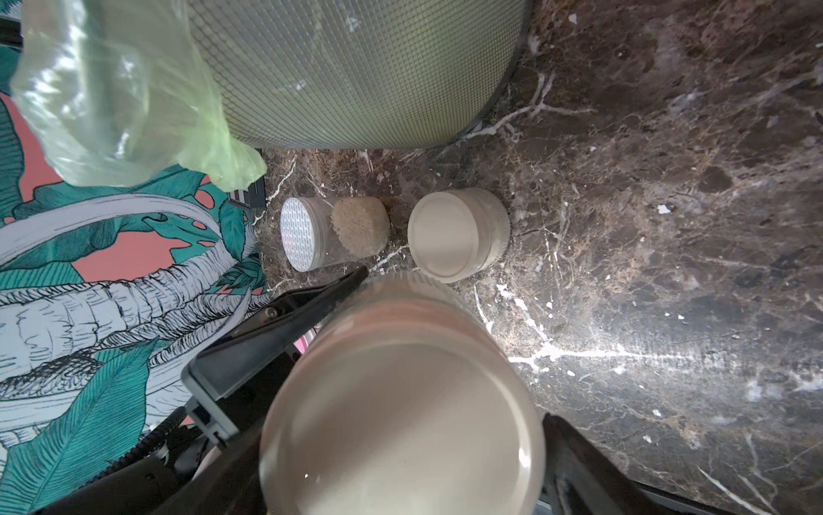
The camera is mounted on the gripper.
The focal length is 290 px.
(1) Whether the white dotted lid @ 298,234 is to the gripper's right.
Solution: No
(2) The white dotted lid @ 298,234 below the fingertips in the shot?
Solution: No
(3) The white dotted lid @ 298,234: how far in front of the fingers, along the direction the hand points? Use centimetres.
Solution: 25.5
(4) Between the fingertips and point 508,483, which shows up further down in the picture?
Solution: Point 508,483
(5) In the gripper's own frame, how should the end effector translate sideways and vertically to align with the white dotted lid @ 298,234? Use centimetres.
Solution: 13.1 left; 3.5 down
